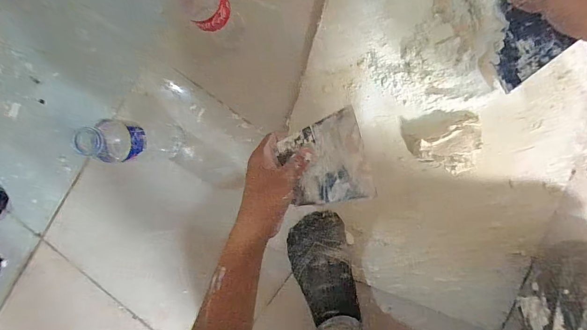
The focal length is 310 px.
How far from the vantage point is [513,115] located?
0.422 m

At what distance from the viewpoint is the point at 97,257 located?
1.963ft

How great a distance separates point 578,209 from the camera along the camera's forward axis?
16.87 inches

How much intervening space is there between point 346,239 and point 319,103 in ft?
0.682

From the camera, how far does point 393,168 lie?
45.9cm

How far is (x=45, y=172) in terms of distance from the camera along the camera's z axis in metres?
0.572

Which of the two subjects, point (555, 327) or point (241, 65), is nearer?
point (555, 327)

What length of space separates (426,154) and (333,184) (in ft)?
0.468

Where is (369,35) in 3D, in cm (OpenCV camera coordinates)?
(10.8, -18.5, 44.5)

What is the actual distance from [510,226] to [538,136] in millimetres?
129

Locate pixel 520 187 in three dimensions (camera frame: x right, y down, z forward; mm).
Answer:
(314, 31, 430)

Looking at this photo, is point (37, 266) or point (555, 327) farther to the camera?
point (37, 266)

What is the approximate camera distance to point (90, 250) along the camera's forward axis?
59.1 centimetres

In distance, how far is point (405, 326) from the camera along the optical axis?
18.79 inches

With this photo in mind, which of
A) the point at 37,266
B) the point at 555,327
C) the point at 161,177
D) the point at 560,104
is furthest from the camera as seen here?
the point at 37,266

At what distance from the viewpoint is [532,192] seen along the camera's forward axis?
16.86 inches

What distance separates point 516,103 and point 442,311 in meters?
0.318

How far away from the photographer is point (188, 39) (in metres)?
0.476

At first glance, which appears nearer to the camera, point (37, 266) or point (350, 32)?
point (350, 32)

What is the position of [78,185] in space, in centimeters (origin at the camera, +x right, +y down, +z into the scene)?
(-38.8, 3.8, 56.4)

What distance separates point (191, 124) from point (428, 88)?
0.363 m

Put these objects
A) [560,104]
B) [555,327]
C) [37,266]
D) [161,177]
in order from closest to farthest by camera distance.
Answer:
[555,327] → [560,104] → [161,177] → [37,266]

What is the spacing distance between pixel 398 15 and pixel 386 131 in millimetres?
163
